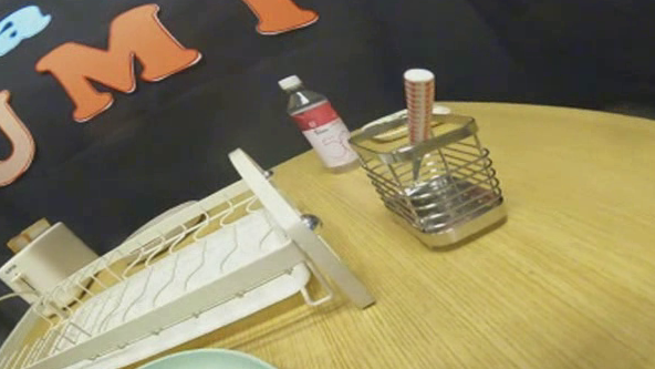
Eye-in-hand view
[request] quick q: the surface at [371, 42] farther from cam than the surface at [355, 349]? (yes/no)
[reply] yes
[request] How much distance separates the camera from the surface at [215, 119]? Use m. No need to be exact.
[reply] roughly 0.80 m
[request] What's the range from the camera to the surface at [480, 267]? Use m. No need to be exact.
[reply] roughly 0.23 m
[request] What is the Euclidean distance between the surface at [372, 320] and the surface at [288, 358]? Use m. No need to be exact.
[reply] roughly 0.07 m
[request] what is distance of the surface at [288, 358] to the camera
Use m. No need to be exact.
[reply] roughly 0.22 m
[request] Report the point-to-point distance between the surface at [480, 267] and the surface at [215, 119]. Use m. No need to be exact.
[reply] roughly 0.72 m
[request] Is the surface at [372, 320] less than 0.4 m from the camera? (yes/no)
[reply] yes
